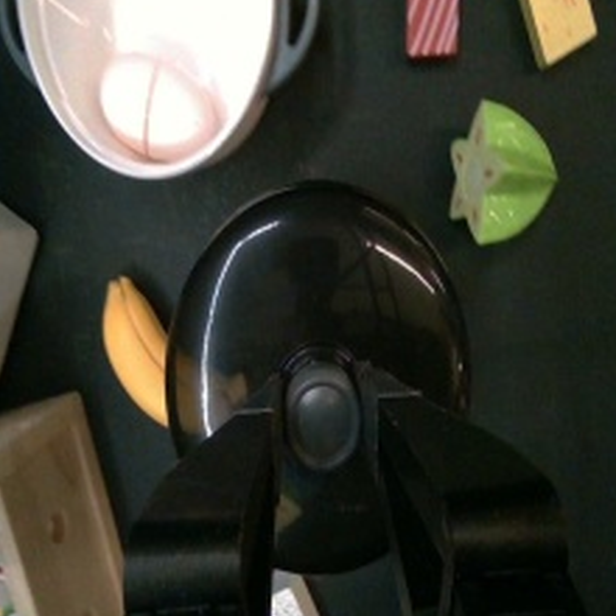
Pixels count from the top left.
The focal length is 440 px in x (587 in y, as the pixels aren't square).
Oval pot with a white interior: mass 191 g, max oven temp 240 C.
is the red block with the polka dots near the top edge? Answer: It has stripes, not polka dots
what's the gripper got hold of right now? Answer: The knob of a black lid
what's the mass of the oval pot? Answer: The oval pot's mass is 191 g.
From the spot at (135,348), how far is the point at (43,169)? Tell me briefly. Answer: About 105 millimetres, straight-line.
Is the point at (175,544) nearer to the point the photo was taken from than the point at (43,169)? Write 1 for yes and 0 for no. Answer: 1
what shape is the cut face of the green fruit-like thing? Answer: Star-shaped
